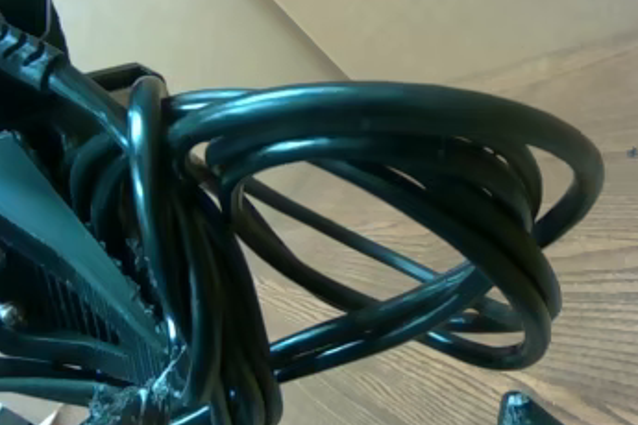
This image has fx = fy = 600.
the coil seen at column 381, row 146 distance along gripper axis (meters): 0.010
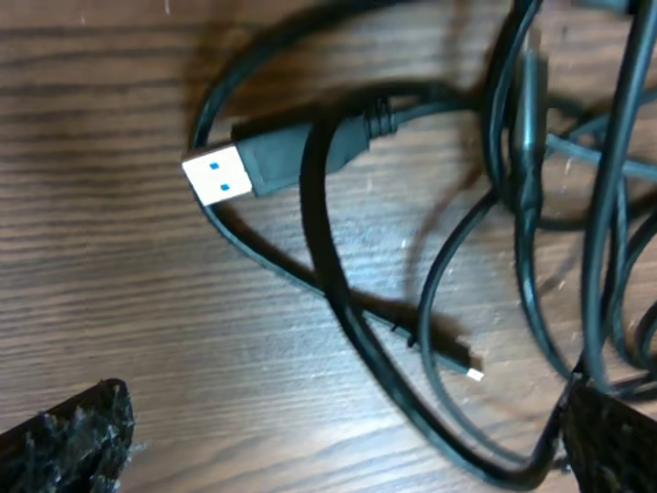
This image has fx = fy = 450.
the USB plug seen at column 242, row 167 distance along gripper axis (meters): 0.025
